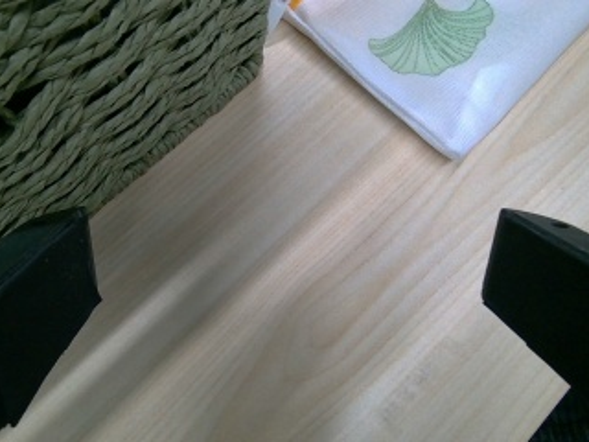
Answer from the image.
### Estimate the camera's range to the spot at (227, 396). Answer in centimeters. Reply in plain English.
The spot at (227, 396) sits 12.8 cm from the camera.

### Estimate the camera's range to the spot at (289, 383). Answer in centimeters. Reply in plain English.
The spot at (289, 383) sits 13.1 cm from the camera.

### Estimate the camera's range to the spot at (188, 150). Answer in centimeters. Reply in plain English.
The spot at (188, 150) sits 14.7 cm from the camera.

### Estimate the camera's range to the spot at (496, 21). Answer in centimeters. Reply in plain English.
The spot at (496, 21) sits 17.1 cm from the camera.

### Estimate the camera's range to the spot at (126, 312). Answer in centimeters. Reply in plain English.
The spot at (126, 312) sits 13.1 cm from the camera.

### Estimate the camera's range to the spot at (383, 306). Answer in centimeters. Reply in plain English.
The spot at (383, 306) sits 14.1 cm from the camera.

